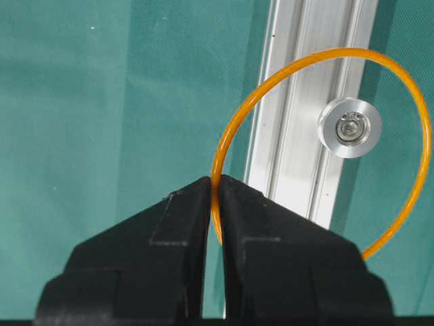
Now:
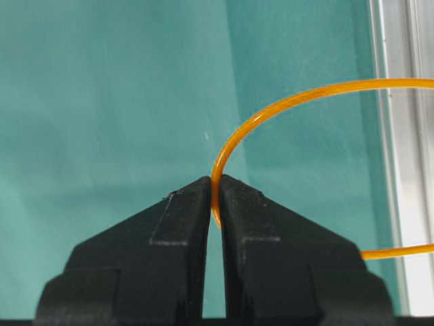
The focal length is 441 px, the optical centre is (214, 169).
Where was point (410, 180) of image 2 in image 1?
[270, 120]
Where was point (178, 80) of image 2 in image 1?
out of view
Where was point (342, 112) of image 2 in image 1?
[230, 42]
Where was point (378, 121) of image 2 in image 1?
[259, 60]
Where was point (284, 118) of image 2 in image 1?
[175, 32]
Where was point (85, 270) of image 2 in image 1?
on the gripper
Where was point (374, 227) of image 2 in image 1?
[231, 157]
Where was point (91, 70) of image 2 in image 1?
out of view
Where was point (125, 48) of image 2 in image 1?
out of view
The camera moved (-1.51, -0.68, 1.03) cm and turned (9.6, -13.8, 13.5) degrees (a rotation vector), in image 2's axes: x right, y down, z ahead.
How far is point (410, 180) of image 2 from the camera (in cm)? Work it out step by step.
In image 1: (270, 120)
Lens distortion: small
Without the rotation = (270, 120) rotated by (-9.6, 13.8, -13.5) degrees = (377, 168)
Shift in x = 377 − 410 = -33 px
Pixels from centre = 377 − 214 = 163 px
Depth = (focal length × move right − pixels from centre × move ahead) / shift = (441 × (-1.51) − 163 × 1.03) / (-33) = (-665.91 − 167.89) / (-33) = -833.8 / (-33) = 25.3 cm
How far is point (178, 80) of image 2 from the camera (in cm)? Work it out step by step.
In image 1: out of view, so can't triangulate
Estimated depth ≈ 28.5 cm
